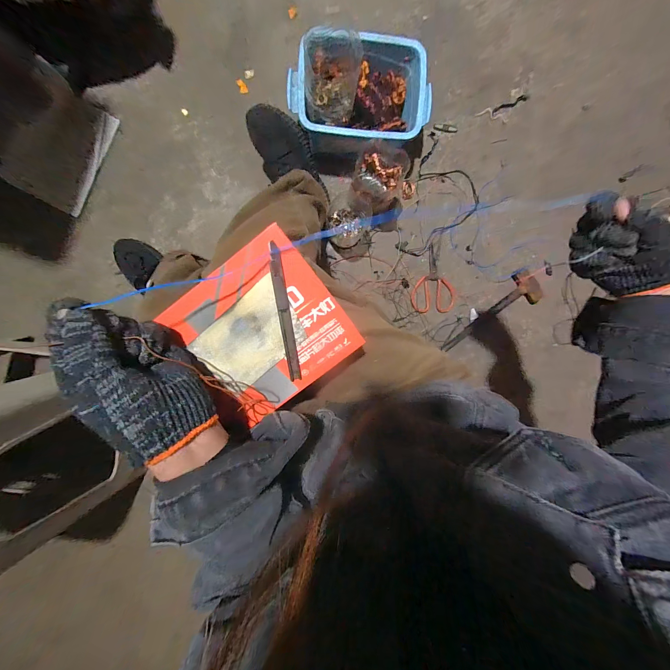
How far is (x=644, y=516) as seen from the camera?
0.460ft

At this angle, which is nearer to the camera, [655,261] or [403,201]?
[655,261]

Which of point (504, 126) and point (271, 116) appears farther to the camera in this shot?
point (504, 126)

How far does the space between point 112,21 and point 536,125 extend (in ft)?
3.572

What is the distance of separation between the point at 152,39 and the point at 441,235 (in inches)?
36.95

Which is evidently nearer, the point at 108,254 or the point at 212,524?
the point at 212,524

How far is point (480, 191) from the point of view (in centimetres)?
75.2

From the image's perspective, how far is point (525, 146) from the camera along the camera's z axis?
74.3cm

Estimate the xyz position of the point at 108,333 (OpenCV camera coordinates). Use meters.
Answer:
(-0.163, -0.001, 0.203)

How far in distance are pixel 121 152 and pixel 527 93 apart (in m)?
1.045

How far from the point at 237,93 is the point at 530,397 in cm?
113.3

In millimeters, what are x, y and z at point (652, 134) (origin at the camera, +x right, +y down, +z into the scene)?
(839, -531, 744)

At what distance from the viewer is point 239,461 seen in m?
0.235

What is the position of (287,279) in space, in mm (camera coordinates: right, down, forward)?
(-46, -53, 269)

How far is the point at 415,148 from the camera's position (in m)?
0.739

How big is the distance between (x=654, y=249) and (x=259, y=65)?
3.008 feet

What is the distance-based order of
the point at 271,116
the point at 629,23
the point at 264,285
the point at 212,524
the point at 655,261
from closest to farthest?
1. the point at 212,524
2. the point at 264,285
3. the point at 655,261
4. the point at 271,116
5. the point at 629,23

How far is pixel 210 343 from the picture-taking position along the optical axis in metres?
0.280

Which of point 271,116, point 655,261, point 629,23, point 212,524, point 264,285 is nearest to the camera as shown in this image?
point 212,524

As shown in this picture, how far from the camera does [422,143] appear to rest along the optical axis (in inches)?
29.04

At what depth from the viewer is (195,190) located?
0.736 meters

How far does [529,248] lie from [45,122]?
1216 mm

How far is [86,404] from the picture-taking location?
7.32 inches
